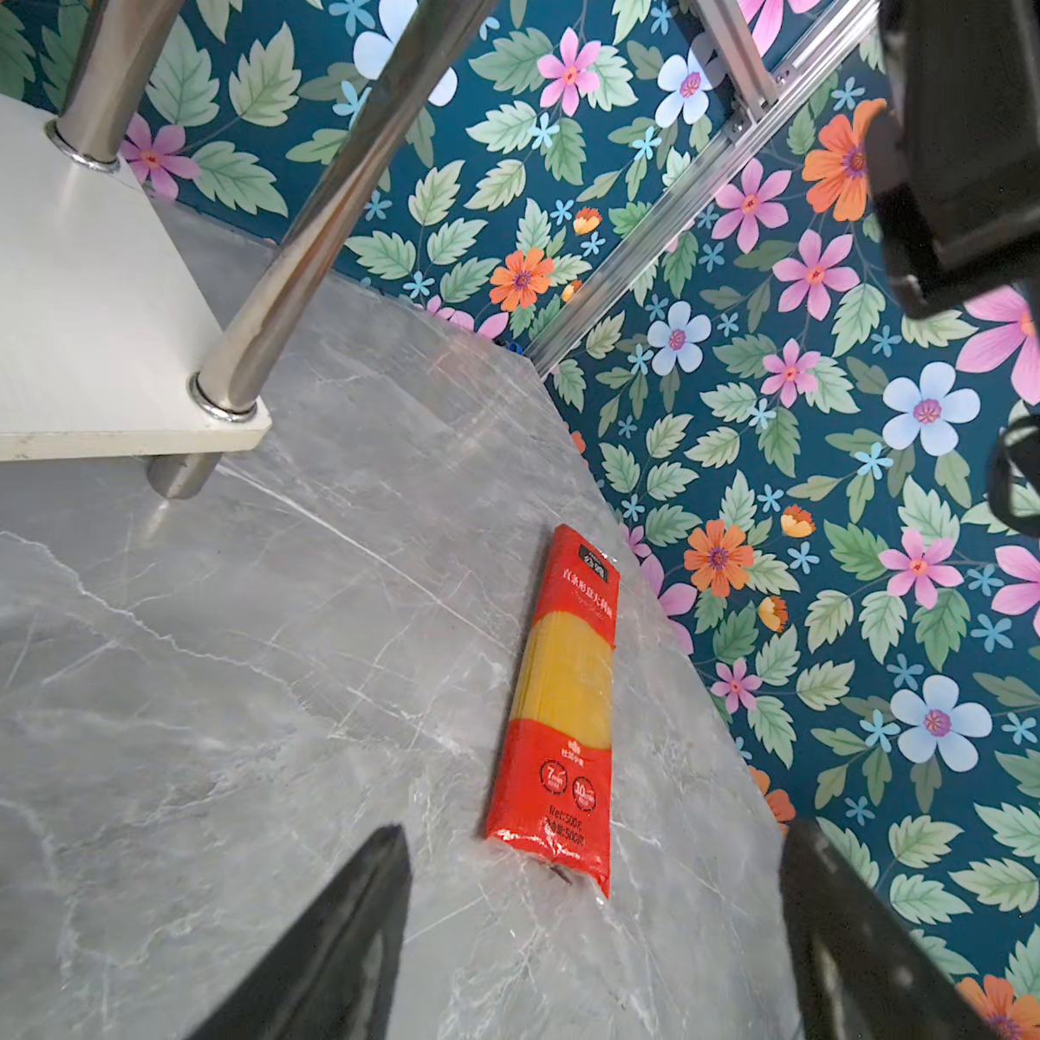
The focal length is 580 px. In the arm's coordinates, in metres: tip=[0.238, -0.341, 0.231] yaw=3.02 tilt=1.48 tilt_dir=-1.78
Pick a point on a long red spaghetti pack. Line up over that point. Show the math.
Long red spaghetti pack: at (551, 803)
Where the gripper would land: below the picture
Gap right in the picture ≈ 0.149 m
Gap up in the picture ≈ 0.159 m
Picture right, in the arm's axes = (cos(yaw), sin(yaw)) = (cos(3.02), sin(3.02)) = (-0.993, 0.121)
Picture up, in the arm's axes = (-sin(yaw), cos(yaw)) = (-0.121, -0.993)
Move = gap right · picture right + gap up · picture up = 0.149 · (-0.993, 0.121) + 0.159 · (-0.121, -0.993) = (-0.167, -0.140) m
New position = tip + move = (0.238, -0.341) + (-0.167, -0.140) = (0.071, -0.481) m
Distance to move = √((-0.167)² + (-0.140)²) = 0.218 m
Lined up to begin with (within 0.02 m)? 0.218 ≥ 0.02, so no
